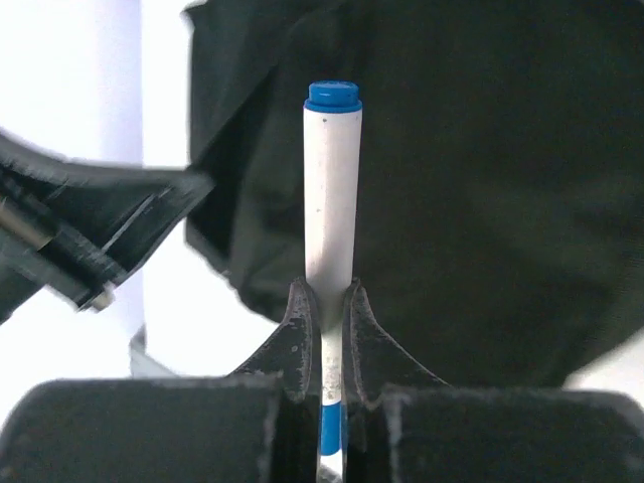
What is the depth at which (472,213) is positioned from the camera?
274mm

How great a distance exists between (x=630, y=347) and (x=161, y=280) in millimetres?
644

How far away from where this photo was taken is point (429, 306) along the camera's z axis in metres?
0.303

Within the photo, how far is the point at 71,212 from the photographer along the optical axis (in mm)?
244

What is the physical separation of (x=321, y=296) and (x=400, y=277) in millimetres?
191

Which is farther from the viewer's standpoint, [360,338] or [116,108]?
[116,108]

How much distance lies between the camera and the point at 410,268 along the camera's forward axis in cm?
30.5

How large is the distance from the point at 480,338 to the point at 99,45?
0.785 m

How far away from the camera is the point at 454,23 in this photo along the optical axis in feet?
0.864

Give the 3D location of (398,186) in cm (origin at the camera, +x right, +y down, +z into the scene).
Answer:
(5.3, -3.8, 29.6)

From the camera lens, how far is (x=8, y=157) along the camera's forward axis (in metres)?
0.212

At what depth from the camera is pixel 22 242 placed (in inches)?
8.45

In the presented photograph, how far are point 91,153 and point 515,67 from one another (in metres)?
0.731

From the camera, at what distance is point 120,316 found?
84.8 cm

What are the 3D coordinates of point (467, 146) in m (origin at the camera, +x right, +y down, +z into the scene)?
(0.092, -0.060, 0.271)

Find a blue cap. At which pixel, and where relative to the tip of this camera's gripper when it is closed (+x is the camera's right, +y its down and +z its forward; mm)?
(333,97), offset (-1, -52, -46)

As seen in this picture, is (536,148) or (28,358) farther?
(28,358)

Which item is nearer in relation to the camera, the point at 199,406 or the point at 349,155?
the point at 199,406
